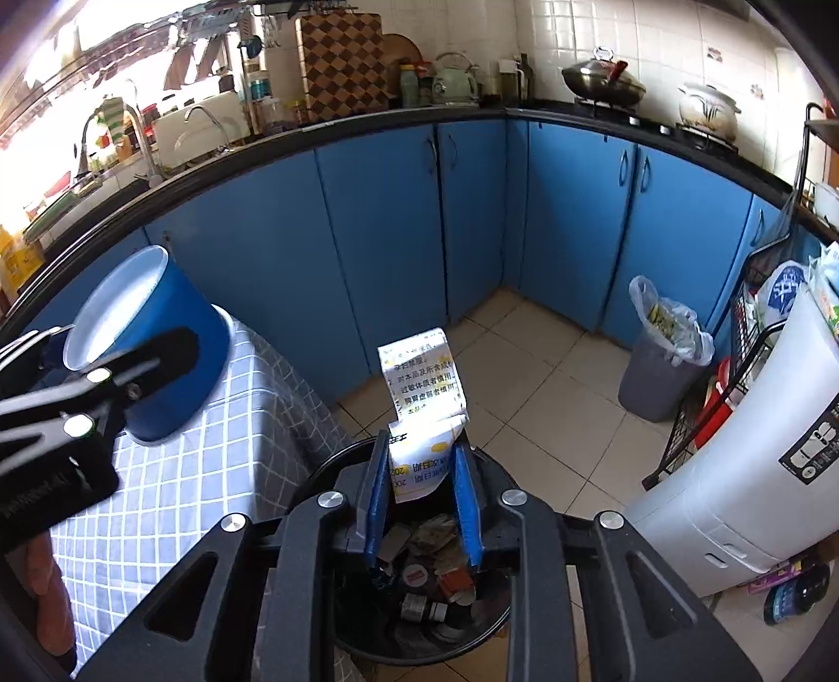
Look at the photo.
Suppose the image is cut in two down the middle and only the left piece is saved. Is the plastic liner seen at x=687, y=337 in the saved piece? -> no
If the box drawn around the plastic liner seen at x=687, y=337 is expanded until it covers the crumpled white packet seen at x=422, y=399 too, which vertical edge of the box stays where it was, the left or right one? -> right
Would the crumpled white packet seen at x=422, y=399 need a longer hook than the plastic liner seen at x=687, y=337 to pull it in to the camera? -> no
